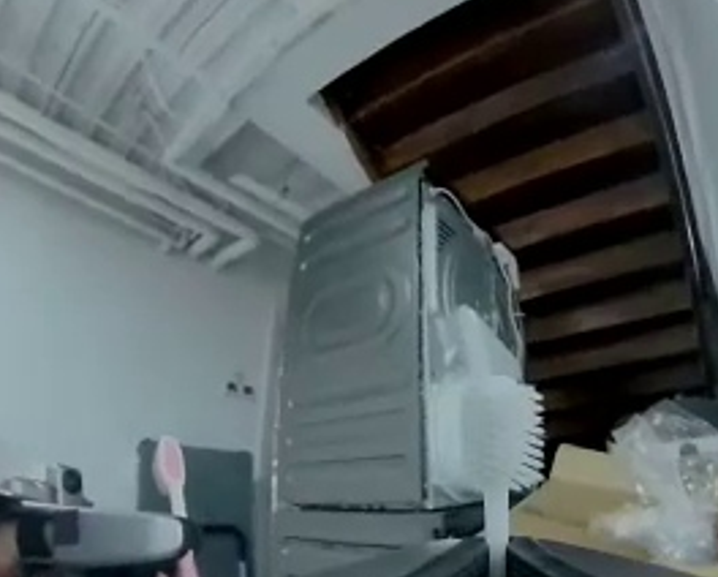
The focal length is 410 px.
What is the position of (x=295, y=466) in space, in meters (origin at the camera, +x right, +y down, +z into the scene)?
(-0.176, 0.432, 1.007)

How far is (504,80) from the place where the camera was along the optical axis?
1.532 metres

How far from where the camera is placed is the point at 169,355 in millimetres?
2425

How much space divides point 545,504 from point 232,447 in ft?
7.324

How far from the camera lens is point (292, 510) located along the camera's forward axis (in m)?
0.972

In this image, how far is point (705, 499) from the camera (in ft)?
0.965

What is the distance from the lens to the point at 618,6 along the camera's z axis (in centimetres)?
111.7

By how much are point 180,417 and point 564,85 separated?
2499 mm

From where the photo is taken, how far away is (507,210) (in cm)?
181.9

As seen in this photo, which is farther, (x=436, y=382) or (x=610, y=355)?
(x=610, y=355)

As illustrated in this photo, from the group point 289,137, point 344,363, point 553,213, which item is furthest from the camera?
point 289,137

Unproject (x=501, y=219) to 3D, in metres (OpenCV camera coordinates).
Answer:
(0.661, -0.345, 1.882)

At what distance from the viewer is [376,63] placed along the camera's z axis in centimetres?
179.9

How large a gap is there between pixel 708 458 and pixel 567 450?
451 mm

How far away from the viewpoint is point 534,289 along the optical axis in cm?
189.5

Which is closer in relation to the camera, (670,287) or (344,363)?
(344,363)

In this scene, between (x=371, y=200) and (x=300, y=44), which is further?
(x=300, y=44)

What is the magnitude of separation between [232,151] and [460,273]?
1.721 metres

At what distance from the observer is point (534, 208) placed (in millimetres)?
1745

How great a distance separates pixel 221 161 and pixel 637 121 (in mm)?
2090

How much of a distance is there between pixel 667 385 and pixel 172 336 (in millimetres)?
2844

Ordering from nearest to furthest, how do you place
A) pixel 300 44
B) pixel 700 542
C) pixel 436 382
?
1. pixel 700 542
2. pixel 436 382
3. pixel 300 44

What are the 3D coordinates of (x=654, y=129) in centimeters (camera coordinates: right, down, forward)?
(107.9, -66.3, 126.4)
